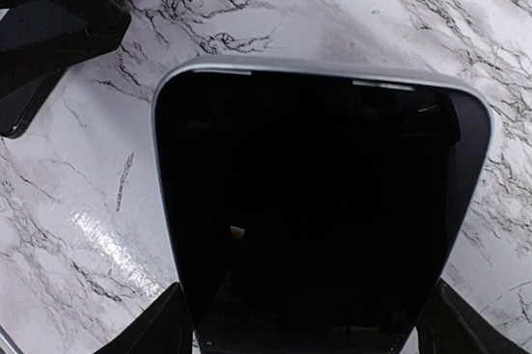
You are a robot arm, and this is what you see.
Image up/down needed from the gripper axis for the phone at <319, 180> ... Up
